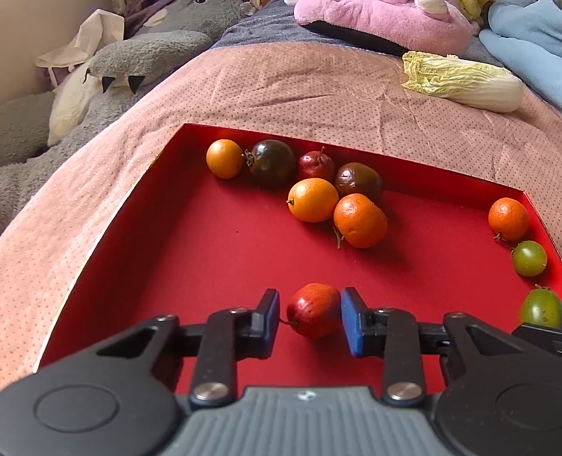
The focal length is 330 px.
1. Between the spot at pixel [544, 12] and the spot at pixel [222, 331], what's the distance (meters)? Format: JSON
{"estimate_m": 1.02}
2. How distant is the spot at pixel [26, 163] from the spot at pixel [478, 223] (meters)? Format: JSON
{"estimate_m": 0.85}
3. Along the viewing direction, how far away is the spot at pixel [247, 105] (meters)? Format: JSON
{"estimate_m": 0.35}
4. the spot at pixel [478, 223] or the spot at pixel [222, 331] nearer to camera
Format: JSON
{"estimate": "spot at pixel [222, 331]"}
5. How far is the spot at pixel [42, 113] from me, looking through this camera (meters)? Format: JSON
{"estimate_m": 0.73}
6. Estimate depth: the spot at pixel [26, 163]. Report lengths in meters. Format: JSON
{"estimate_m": 0.59}
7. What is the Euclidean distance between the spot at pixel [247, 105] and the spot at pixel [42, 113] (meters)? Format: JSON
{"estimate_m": 0.78}
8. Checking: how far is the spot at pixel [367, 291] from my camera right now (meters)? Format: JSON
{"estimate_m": 0.21}
